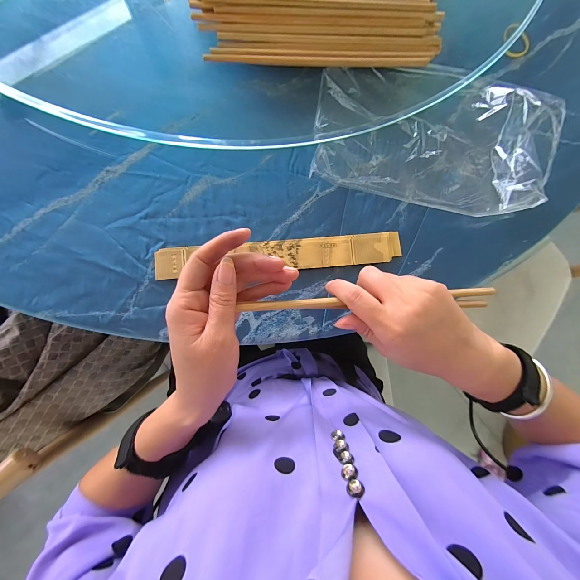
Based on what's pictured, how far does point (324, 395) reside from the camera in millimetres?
303

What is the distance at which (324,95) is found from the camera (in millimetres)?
323

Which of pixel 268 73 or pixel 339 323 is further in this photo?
pixel 268 73

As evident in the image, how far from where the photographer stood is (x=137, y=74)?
0.954 feet

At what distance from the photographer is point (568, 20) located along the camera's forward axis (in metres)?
0.400

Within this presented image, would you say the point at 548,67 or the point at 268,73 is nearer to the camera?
the point at 268,73

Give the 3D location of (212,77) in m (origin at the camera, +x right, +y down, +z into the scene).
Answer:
(-0.089, -0.244, 0.309)

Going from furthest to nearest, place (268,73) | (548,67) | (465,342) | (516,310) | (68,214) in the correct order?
(516,310), (548,67), (268,73), (68,214), (465,342)

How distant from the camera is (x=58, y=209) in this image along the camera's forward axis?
0.295 metres

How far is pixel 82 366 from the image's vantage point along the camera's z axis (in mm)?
476

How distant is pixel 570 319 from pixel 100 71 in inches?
70.43

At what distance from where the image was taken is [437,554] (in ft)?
0.489

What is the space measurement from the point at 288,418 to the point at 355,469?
0.089 metres

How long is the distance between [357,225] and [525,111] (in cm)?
22.3

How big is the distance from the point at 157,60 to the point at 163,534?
0.429 metres

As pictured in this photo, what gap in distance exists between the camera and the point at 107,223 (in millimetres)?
299

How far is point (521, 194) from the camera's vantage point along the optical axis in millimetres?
314

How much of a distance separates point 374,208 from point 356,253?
6.8 centimetres

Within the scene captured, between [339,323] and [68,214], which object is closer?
[339,323]

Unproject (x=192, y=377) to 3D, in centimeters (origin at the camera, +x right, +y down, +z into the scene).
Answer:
(-7.2, 6.4, 19.7)

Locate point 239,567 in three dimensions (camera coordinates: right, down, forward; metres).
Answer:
(-0.029, 0.158, 0.153)

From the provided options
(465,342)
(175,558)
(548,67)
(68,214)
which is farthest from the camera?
(548,67)

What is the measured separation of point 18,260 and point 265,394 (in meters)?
0.307
